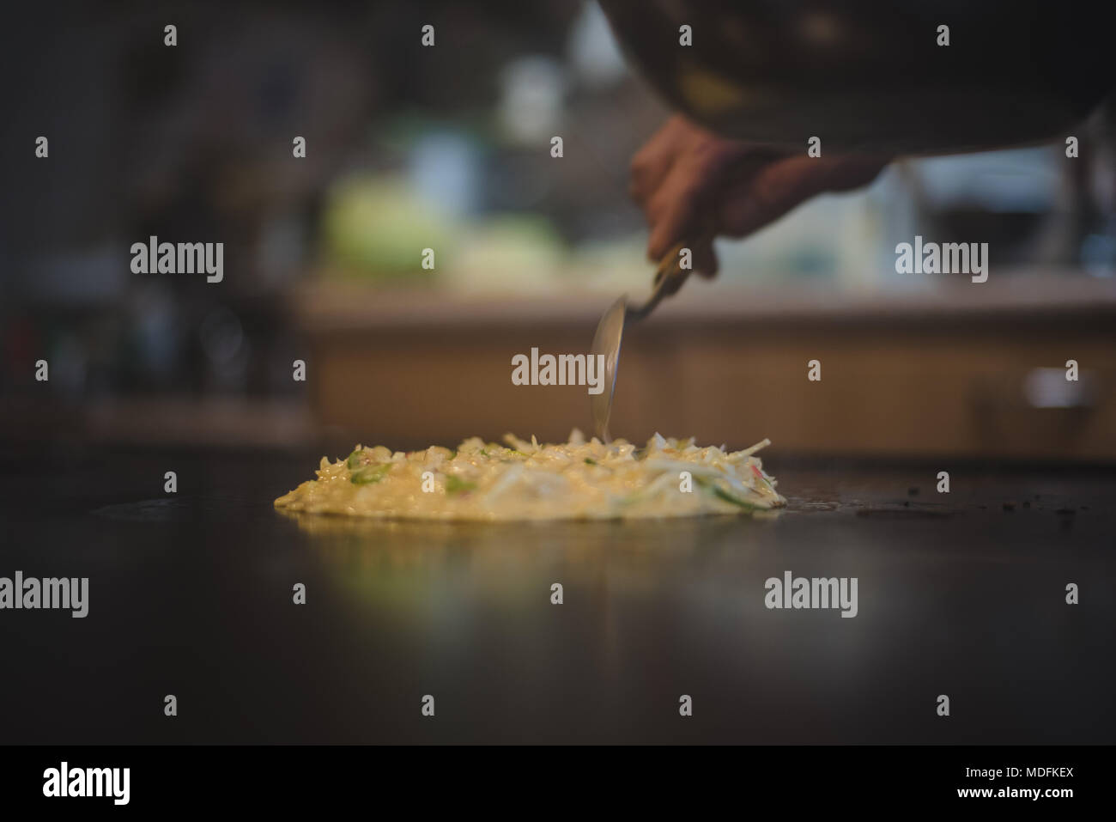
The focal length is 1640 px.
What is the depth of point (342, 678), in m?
0.46
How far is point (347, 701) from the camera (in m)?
0.45
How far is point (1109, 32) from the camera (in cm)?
60.7
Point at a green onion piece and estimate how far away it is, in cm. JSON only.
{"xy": [724, 494], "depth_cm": 66.8}
